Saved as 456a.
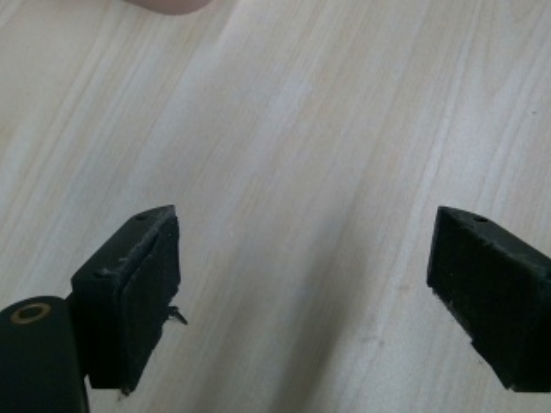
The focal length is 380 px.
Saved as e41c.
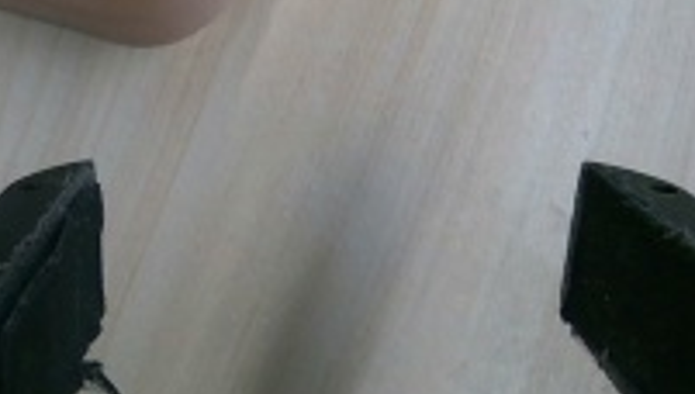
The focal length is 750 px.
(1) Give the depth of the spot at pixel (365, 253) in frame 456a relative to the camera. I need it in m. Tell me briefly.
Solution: Roughly 0.142 m.
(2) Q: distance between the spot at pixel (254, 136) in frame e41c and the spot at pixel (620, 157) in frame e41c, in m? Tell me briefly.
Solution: Roughly 0.080 m.
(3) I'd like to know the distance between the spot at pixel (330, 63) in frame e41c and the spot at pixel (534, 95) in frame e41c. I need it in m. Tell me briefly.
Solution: It comes to 0.045 m.
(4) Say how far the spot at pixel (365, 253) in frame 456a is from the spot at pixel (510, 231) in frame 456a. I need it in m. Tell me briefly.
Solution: Approximately 0.059 m.
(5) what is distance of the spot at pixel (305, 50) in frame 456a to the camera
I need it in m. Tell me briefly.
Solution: Somewhere near 0.155 m.
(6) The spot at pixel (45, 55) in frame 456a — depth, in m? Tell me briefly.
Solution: It's about 0.149 m away.
